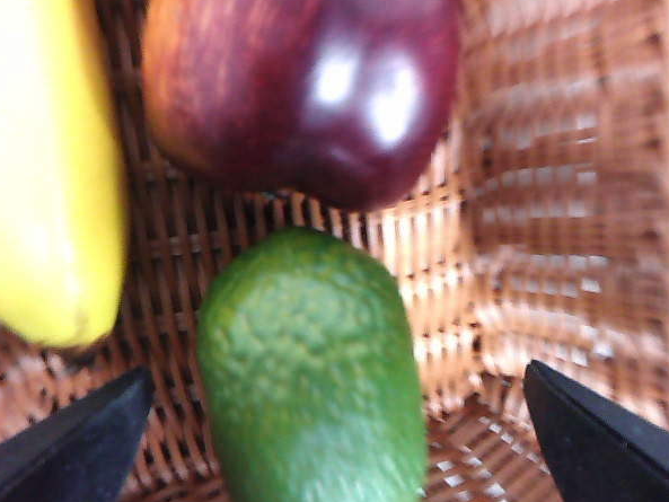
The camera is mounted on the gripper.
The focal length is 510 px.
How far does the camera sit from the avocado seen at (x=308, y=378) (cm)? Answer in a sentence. Looking through the camera, the avocado seen at (x=308, y=378) is about 9.9 centimetres away.
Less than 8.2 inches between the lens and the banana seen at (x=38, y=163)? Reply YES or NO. YES
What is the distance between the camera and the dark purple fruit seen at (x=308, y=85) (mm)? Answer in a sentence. In camera coordinates, the dark purple fruit seen at (x=308, y=85) has a depth of 89 millimetres.
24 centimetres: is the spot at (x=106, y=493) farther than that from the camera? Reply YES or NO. NO
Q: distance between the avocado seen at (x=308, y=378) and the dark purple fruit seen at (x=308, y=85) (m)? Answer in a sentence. The dark purple fruit seen at (x=308, y=85) lies at a distance from the avocado seen at (x=308, y=378) of about 0.054 metres.
